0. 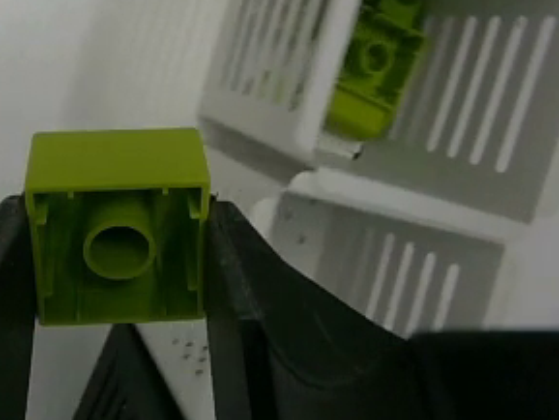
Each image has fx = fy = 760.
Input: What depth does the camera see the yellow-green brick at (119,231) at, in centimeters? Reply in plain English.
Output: From the lens, the yellow-green brick at (119,231) is about 14.3 centimetres away.
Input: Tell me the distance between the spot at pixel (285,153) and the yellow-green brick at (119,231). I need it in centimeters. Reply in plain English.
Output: The Euclidean distance from the spot at pixel (285,153) to the yellow-green brick at (119,231) measures 8.1 centimetres.
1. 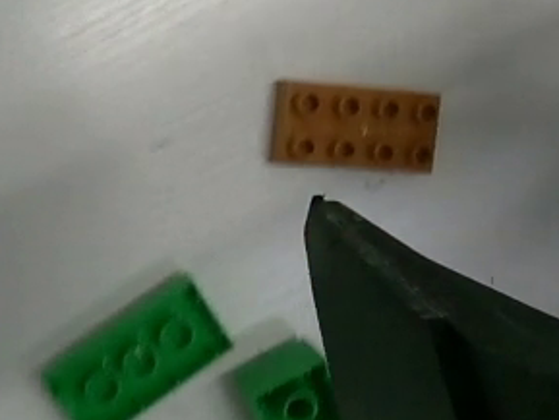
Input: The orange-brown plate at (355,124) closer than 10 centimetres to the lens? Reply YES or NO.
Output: NO
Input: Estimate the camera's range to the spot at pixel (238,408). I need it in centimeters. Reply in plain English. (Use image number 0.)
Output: The scene depth at the spot at pixel (238,408) is 9.2 centimetres.
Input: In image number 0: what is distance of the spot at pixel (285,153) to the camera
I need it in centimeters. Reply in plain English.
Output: The camera is separated from the spot at pixel (285,153) by 21.5 centimetres.
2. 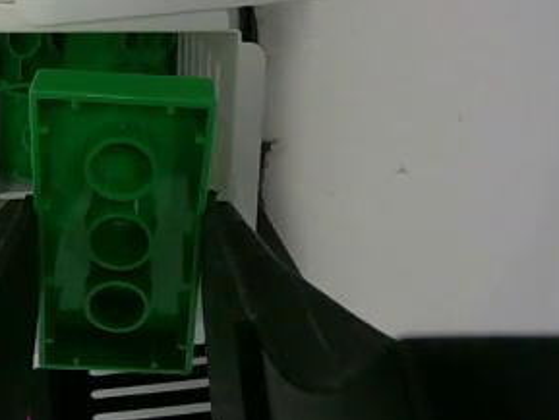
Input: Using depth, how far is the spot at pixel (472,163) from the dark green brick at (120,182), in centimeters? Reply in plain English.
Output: The actual distance between the spot at pixel (472,163) and the dark green brick at (120,182) is close to 21.5 centimetres.
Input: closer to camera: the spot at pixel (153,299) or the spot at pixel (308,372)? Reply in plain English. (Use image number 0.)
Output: When the spot at pixel (153,299) and the spot at pixel (308,372) are compared by distance to the camera, the closer is the spot at pixel (308,372).
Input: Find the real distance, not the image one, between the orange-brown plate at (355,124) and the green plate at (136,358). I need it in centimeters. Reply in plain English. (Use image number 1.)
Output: Straight-line distance, the orange-brown plate at (355,124) to the green plate at (136,358): 11.6 centimetres.
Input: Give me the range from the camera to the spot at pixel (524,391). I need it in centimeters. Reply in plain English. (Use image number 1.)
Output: In camera coordinates, the spot at pixel (524,391) has a depth of 6.9 centimetres.
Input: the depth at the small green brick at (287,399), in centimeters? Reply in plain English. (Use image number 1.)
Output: The small green brick at (287,399) appears at a camera distance of 28.4 centimetres.
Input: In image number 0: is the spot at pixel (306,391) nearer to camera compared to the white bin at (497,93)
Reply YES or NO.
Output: YES
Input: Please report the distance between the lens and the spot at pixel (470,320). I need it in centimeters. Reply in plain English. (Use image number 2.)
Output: The distance between the lens and the spot at pixel (470,320) is 35.7 centimetres.
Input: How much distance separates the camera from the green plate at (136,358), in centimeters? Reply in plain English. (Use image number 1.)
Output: The green plate at (136,358) lies at roughly 27.5 centimetres from the camera.
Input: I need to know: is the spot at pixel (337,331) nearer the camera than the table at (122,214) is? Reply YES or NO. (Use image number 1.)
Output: YES
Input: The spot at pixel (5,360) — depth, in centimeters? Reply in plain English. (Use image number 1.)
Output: The spot at pixel (5,360) is at a depth of 26.3 centimetres.
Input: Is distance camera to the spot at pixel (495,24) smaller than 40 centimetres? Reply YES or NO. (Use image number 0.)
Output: YES
